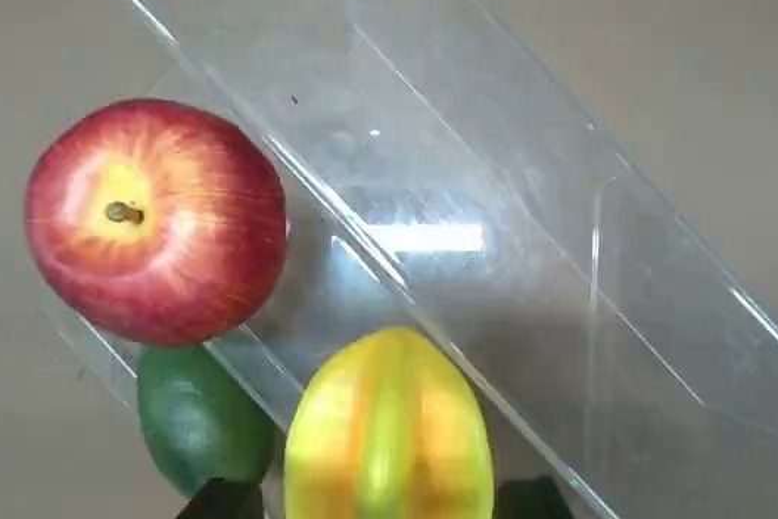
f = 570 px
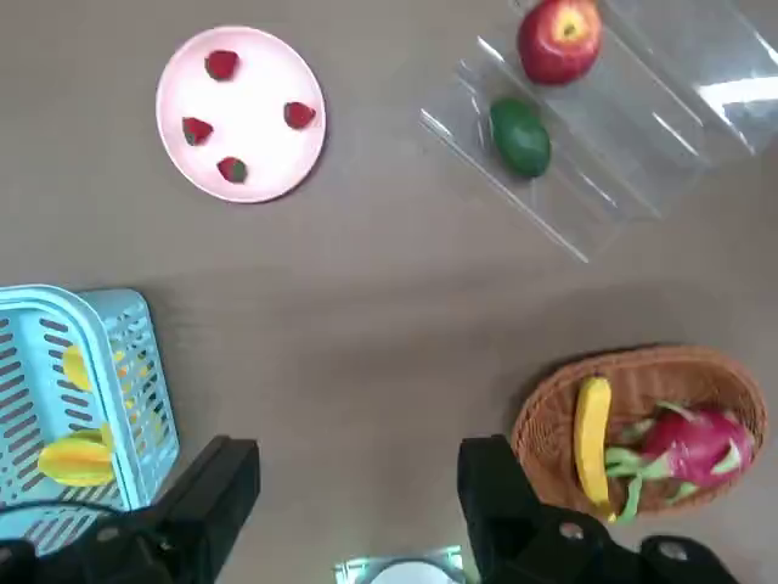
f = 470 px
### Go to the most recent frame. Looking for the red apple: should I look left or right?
right

